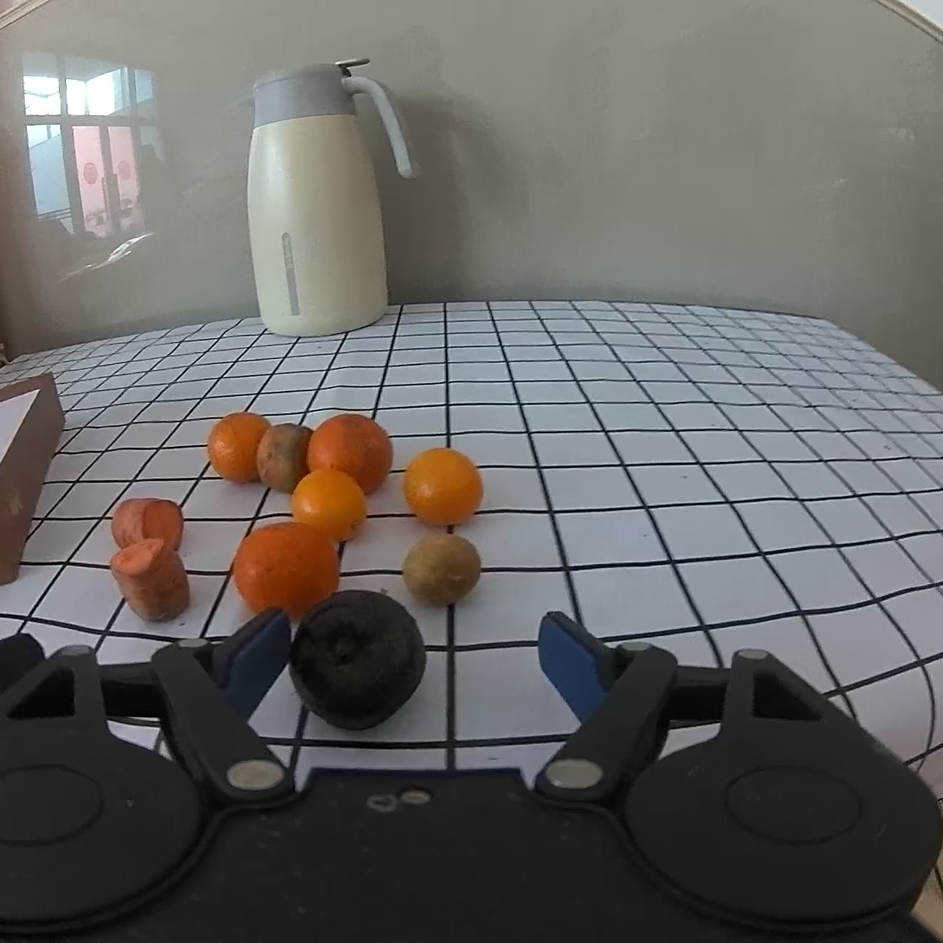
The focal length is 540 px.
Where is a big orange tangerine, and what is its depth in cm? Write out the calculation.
Position in the image: (286, 570)
Edge pixels: (233, 560), (338, 579)
Apparent span = sqrt((338 - 233)^2 + (579 - 560)^2) = 107 px
Physical span: about 4.0 cm
Distance = focal length * physical span / apparent span = 540 * 4.0 / 107 = 20.2 cm
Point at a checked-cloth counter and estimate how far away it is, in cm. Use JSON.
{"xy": [684, 465], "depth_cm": 26.4}
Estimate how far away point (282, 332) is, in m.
0.506
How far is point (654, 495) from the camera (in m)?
0.243
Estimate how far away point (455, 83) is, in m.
0.469
